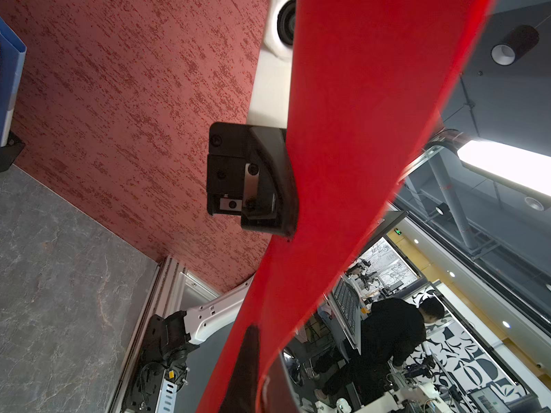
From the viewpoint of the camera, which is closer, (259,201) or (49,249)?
(259,201)

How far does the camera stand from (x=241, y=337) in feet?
0.345

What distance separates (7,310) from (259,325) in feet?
1.833

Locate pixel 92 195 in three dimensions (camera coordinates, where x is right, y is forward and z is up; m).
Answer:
(-0.538, 0.644, 0.030)

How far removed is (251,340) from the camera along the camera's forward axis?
0.270 feet

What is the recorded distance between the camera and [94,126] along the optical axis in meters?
0.566

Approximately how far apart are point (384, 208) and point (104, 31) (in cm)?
69.5

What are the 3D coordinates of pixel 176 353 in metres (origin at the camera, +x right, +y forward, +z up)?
(-0.209, 0.476, -0.289)

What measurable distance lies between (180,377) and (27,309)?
1.141 ft

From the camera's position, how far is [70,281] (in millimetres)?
485

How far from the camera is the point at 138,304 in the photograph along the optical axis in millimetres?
593

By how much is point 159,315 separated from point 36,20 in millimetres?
701

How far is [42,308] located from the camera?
1.368ft

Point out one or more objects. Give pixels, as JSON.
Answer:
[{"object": "paper", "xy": [361, 143]}]

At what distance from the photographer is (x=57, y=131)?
555 mm

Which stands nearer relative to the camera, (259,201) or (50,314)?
(259,201)

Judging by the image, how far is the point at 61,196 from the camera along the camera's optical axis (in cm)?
58.0

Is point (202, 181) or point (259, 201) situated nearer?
point (259, 201)
